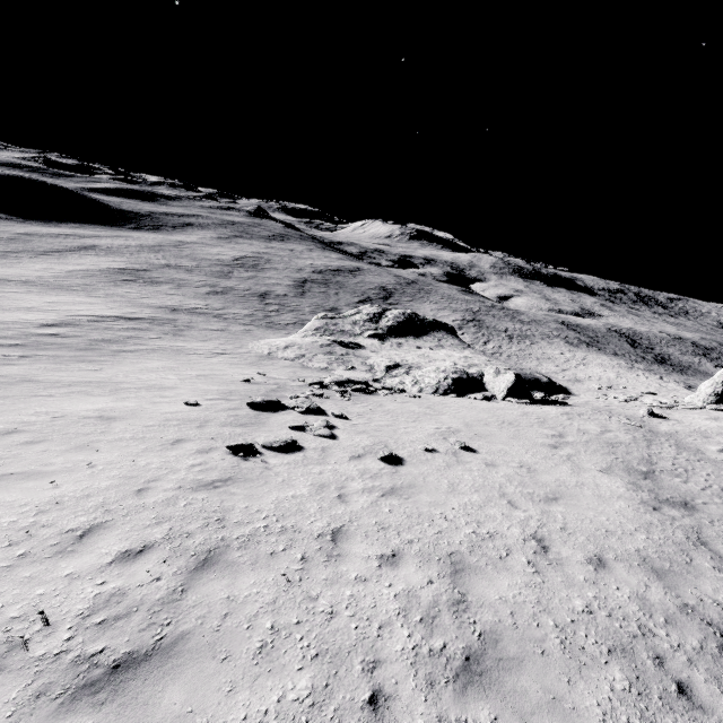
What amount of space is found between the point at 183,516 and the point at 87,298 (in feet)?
138

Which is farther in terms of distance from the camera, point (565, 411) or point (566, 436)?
point (565, 411)

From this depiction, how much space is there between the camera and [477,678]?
174 inches

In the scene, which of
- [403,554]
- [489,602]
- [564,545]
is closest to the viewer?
[489,602]

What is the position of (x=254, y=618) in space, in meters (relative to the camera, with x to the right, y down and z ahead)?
(-1.41, 3.40, 4.79)

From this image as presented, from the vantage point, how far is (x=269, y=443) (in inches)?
408

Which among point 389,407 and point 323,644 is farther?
point 389,407

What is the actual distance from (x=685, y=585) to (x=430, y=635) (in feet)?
17.6

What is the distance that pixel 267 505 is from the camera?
291 inches

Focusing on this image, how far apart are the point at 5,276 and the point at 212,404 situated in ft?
167

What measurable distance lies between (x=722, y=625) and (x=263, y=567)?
295 inches

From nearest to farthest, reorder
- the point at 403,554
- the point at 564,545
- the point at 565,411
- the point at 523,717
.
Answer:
the point at 523,717 < the point at 403,554 < the point at 564,545 < the point at 565,411

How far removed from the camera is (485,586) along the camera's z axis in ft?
19.4

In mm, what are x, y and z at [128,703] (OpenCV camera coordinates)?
(-2357, 3453, 3652)

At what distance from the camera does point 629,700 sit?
446cm

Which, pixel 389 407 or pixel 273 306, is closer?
pixel 389 407

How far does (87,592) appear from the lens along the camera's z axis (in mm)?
4852

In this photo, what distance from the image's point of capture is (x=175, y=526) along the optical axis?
6398 millimetres

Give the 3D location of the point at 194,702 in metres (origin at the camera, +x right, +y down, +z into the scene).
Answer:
(-1.73, 3.53, 3.75)

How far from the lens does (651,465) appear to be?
12.4 meters

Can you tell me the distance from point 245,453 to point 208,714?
6.48 m

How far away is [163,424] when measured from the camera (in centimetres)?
1141

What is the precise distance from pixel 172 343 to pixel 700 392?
36.7 m
